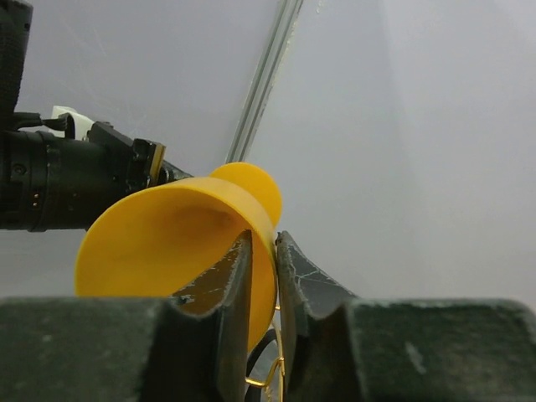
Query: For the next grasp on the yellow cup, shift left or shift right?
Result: Hmm, left.
